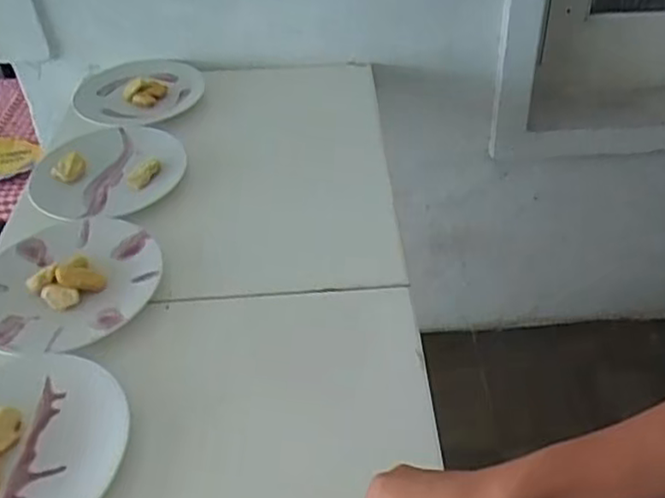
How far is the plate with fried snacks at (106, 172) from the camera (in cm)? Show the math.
Edge pixels: (29, 177), (186, 167)
Physical size ≈ 23.1 cm
Size in the image = sqrt((186 - 29)^2 + (177 - 167)^2) = 157 px
Focal length ≈ 660 px
Distance from the camera = focal length * physical size / size in the image = 660 * 23.1 / 157 = 97.1 cm
